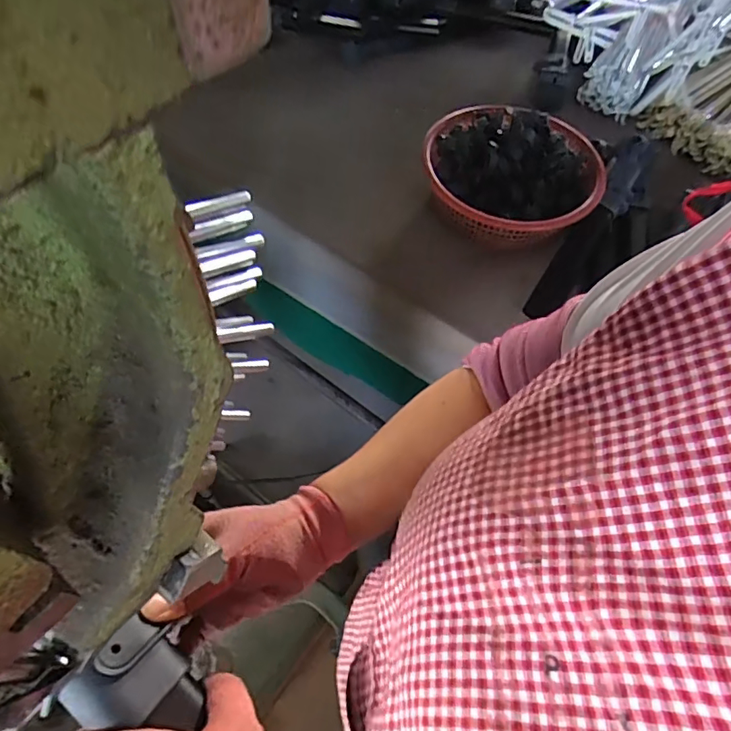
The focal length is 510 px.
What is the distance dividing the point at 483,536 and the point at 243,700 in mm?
180

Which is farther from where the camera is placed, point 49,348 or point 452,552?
point 452,552

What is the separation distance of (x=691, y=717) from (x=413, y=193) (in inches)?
34.01

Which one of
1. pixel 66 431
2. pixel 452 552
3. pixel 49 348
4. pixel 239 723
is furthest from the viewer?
pixel 239 723

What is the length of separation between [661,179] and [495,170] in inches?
15.81

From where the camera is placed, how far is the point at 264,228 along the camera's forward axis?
920 mm

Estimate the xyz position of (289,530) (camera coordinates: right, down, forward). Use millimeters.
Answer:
(-52, 112, 344)

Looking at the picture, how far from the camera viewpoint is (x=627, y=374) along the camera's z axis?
0.21m

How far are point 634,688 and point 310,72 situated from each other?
133.7 centimetres

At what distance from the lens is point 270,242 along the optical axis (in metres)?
0.96

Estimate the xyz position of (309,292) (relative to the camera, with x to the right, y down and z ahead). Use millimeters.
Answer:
(-110, -145, 1001)

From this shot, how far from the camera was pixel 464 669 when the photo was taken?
20.0cm

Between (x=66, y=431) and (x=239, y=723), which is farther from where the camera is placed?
(x=239, y=723)

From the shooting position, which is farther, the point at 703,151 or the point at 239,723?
the point at 703,151

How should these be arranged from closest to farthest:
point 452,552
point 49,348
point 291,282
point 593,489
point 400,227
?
1. point 49,348
2. point 593,489
3. point 452,552
4. point 400,227
5. point 291,282

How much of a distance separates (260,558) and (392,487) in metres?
0.10

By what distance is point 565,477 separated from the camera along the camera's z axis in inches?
8.11

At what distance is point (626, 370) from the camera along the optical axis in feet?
0.71

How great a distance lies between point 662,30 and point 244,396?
1.44m

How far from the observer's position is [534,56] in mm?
1214

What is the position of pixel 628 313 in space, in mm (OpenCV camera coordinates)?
(119, -23, 230)

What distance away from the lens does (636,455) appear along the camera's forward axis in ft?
0.62

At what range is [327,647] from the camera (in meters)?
1.15
